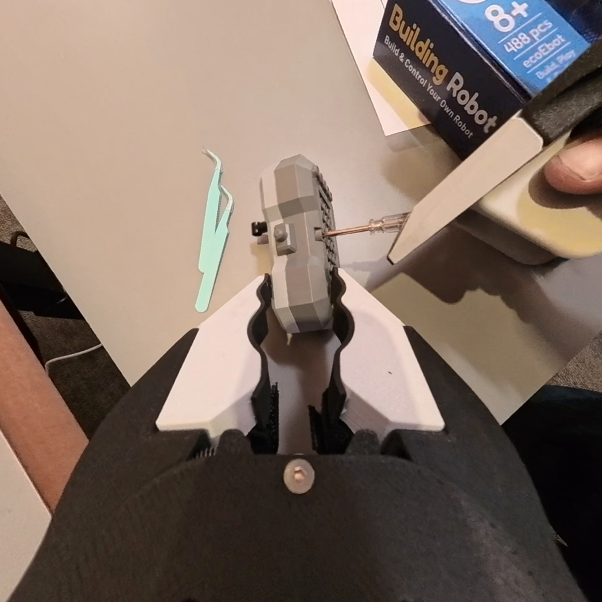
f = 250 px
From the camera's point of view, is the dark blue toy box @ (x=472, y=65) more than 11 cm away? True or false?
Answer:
true
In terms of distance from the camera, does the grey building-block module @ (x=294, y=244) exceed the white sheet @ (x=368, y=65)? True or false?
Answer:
false
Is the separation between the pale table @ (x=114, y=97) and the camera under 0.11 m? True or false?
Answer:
false
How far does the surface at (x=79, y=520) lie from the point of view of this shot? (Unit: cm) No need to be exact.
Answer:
around 5 cm
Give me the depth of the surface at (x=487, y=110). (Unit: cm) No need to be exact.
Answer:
around 18 cm
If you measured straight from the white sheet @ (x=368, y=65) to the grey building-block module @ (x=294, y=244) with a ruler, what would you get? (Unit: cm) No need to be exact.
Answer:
around 21 cm
